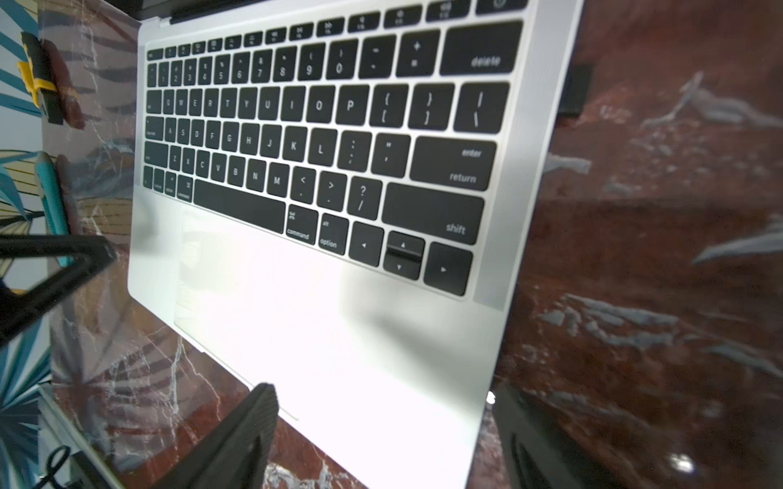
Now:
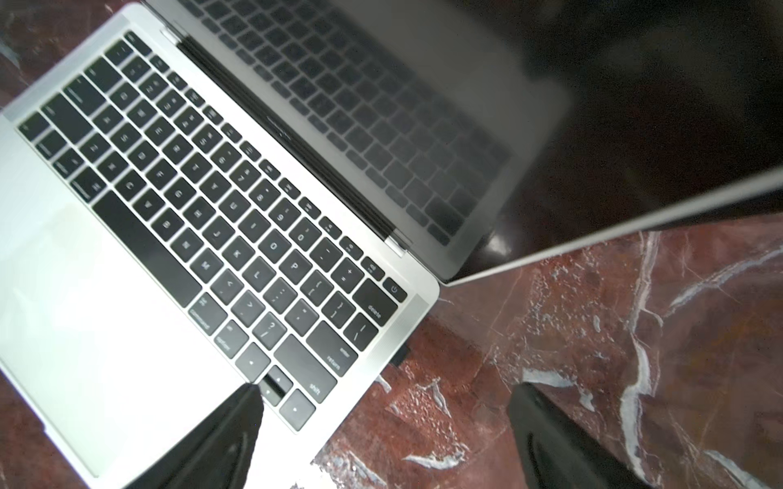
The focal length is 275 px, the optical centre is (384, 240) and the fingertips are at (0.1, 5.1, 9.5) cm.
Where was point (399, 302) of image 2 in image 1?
[521, 13]
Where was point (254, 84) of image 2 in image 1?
out of view
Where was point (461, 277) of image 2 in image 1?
out of view
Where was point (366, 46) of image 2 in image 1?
out of view
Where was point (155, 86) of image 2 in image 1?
[177, 71]
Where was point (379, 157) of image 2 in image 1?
out of view
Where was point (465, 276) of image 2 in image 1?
out of view
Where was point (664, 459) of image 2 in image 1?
out of view
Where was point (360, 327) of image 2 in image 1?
[475, 102]
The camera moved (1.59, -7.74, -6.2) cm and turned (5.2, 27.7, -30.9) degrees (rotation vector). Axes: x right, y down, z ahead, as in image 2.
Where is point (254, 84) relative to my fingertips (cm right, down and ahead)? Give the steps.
In image 1: out of view, so can't triangulate
Depth ≈ 19.5 cm
Right of the camera ≈ -9.2 cm
Down from the camera ≈ -10.4 cm
From the fingertips = (right, down, depth) − fingertips = (-9.2, -10.4, 19.5) − (0.1, 5.1, 9.5) = (-9.3, -15.5, 10.0) cm
Between the fingers? no
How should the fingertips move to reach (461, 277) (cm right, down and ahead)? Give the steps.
In image 1: out of view, so can't triangulate
Depth ≈ 16.3 cm
Right of the camera = (x − centre x) × depth ÷ focal length = (461 − 384) × 16.3 ÷ 275 = 4.6 cm
Down from the camera = (y − centre y) × depth ÷ focal length = (277 − 240) × 16.3 ÷ 275 = 2.2 cm
From the fingertips = (right, down, depth) − fingertips = (4.6, 2.2, 16.3) − (0.1, 5.1, 9.5) = (4.5, -2.9, 6.8) cm
Between the fingers? no
